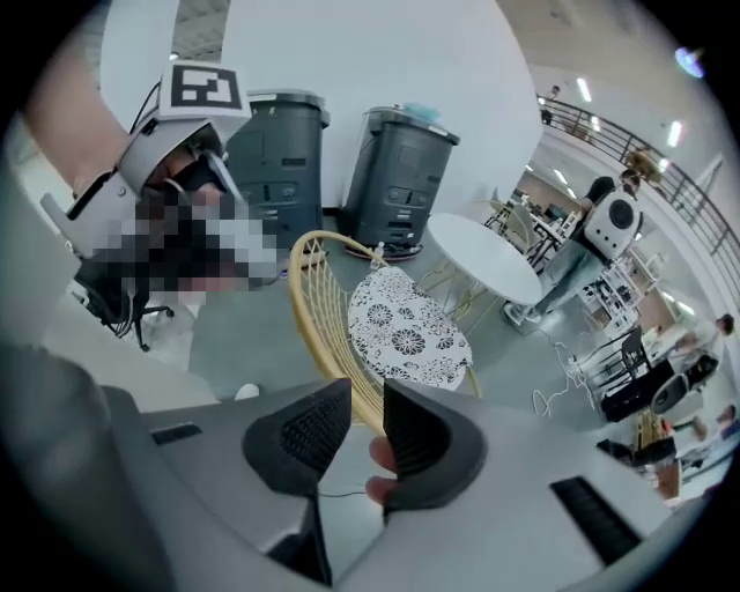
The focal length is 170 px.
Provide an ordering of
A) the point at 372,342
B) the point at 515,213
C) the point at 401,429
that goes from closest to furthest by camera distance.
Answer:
the point at 401,429, the point at 372,342, the point at 515,213

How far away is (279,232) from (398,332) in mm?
845

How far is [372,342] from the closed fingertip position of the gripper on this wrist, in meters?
0.345

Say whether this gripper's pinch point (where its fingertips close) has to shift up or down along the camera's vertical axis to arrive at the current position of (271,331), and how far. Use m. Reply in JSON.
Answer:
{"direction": "down", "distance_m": 0.140}

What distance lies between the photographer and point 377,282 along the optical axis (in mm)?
525

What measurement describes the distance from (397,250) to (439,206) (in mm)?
1130

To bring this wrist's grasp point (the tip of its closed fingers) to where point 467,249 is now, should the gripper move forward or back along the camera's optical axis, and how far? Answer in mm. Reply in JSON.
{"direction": "forward", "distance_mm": 401}

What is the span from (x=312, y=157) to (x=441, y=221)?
65.7 cm

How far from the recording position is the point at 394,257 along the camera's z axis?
53.46 inches

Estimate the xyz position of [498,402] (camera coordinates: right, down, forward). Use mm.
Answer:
(822, 685, 857)

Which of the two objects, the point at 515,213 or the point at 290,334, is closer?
the point at 290,334

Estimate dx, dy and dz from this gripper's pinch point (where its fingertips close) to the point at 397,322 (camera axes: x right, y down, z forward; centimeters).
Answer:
(8.8, 2.5, 39.6)

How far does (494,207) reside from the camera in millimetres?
1856

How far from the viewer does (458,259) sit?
444 mm

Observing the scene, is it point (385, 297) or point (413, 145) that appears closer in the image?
point (385, 297)

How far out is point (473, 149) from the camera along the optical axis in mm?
1401

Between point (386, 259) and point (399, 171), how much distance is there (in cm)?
63.3

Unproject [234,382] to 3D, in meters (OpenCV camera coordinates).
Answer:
(-0.641, 0.413, 0.657)

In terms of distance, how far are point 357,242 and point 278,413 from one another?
1.308 meters

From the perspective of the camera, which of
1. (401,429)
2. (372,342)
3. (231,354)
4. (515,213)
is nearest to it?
(401,429)

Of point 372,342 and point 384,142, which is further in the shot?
point 384,142

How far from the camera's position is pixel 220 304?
2.790 feet

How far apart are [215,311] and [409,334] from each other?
1059mm

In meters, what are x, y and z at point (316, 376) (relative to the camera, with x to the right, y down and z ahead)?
(-0.254, 0.388, 0.773)

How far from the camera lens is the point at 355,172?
111.0cm

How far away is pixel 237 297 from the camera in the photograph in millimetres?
909

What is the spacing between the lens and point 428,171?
946mm
